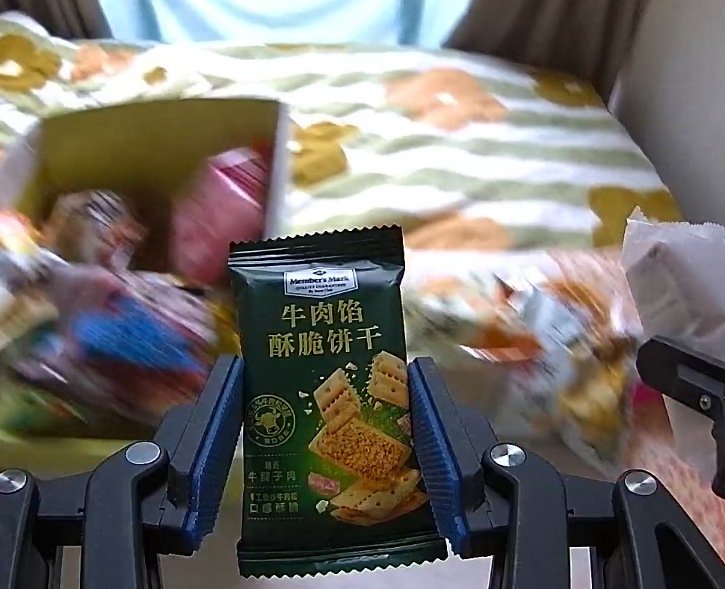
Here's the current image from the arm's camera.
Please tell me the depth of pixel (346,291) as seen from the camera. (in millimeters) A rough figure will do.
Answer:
126 mm.
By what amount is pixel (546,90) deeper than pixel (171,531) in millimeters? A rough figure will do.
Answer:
1005 mm.
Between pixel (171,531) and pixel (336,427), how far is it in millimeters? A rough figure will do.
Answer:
53 mm.
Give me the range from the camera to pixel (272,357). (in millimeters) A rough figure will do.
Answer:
117 mm.
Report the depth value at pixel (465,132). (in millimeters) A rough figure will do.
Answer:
909 mm.
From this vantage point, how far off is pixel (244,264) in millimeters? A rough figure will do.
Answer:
129 mm.
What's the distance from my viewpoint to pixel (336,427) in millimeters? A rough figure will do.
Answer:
110 mm.
